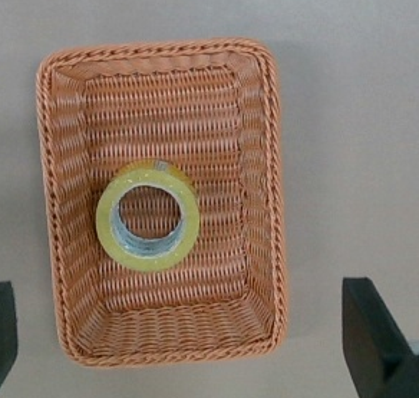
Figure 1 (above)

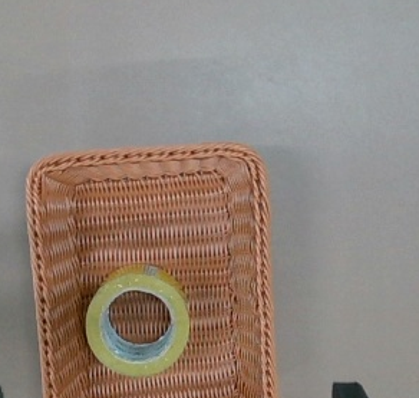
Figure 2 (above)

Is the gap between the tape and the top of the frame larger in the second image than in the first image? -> yes
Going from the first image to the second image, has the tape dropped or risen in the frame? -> dropped
